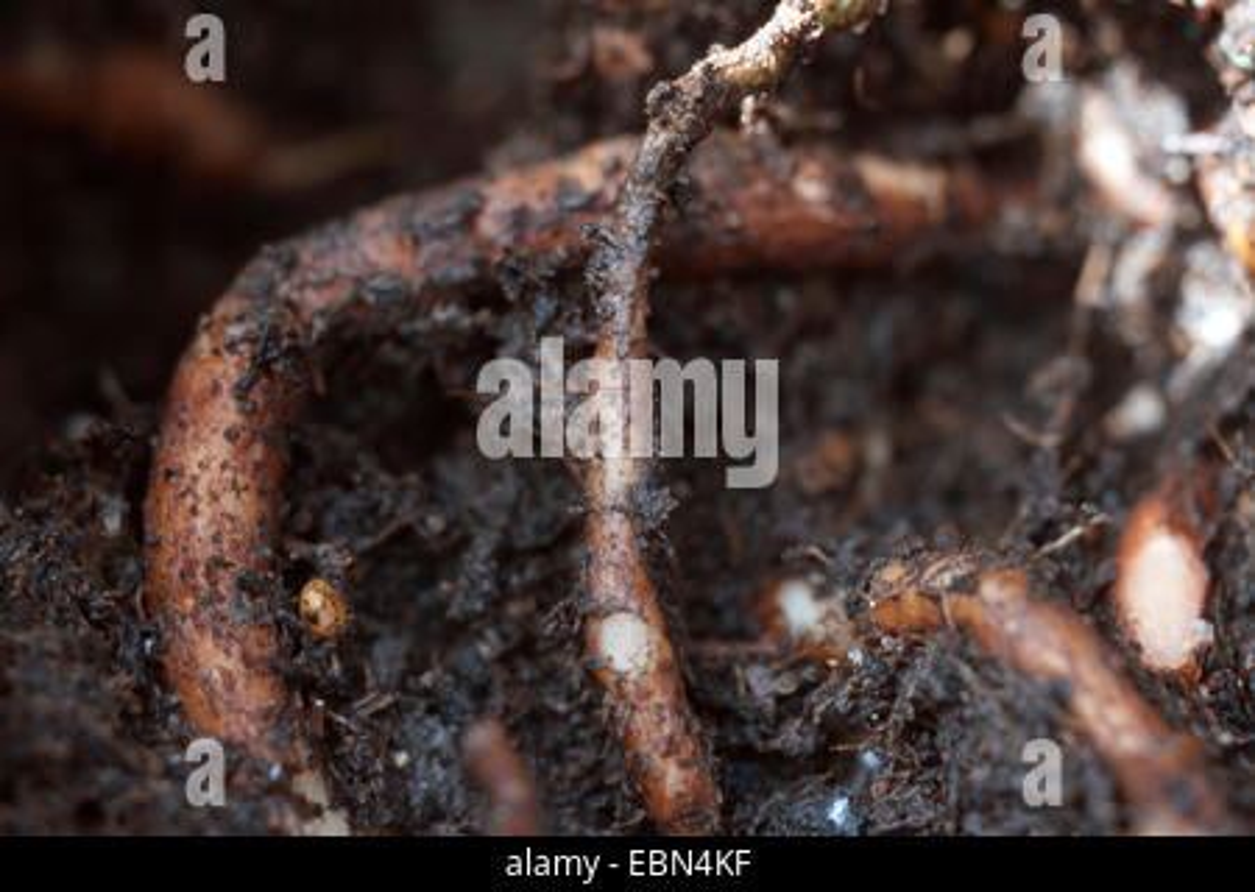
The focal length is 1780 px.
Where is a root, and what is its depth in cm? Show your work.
Position in the image: (422, 280)
Edges: (154, 556), (974, 171)
Apparent size = sqrt((974 - 154)^2 + (556 - 171)^2) = 906 px
Actual size: about 6.0 cm
Depth = focal length * actual size / apparent size = 1780 * 6.0 / 906 = 11.8 cm
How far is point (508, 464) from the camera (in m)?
0.119
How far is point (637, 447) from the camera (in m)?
0.108
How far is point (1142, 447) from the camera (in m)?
0.128
